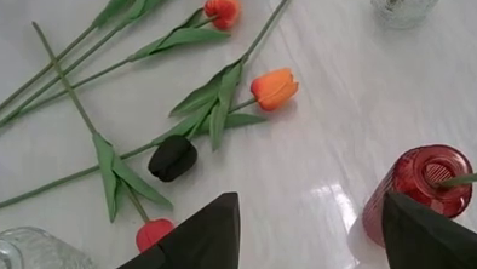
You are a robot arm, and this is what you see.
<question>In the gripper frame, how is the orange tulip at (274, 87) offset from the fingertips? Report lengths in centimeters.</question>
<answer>Left by 1.3 cm / down by 2.6 cm / forward by 27.3 cm.</answer>
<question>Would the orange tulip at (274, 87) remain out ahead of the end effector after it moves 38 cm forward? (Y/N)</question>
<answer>N.</answer>
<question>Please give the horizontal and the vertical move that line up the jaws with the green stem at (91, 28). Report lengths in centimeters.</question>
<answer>Left by 22.1 cm / up by 2.2 cm.</answer>
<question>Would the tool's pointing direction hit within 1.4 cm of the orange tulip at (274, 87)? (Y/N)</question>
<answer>N.</answer>
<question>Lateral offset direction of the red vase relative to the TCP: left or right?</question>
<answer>Right.</answer>
